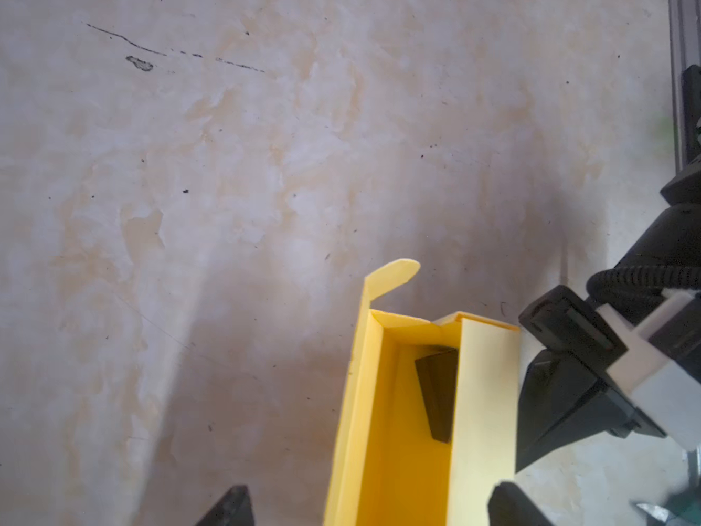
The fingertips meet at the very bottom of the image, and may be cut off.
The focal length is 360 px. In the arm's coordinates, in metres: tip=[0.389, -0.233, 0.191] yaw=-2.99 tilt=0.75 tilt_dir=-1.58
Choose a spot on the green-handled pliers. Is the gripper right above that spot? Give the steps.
Green-handled pliers: at (697, 504)
Spot straight below the gripper: (347, 465)
Error right in the picture ~ 0.307 m
Error up in the picture ~ -0.052 m
Picture right, in the arm's axes = (cos(yaw), sin(yaw)) = (cos(-2.99), sin(-2.99)) = (-0.989, -0.151)
Picture up, in the arm's axes = (-sin(yaw), cos(yaw)) = (0.151, -0.989)
Move = error right * picture right + error up * picture up = 0.307 * (-0.989, -0.151) + (-0.052) * (0.151, -0.989) = (-0.311, 0.005) m
New position = tip + move = (0.389, -0.233) + (-0.311, 0.005) = (0.078, -0.228) m
Length of the move = sqrt((-0.311)**2 + 0.005**2) = 0.311 m
Lined up (within 0.02 m)? 0.311 >= 0.02, so no
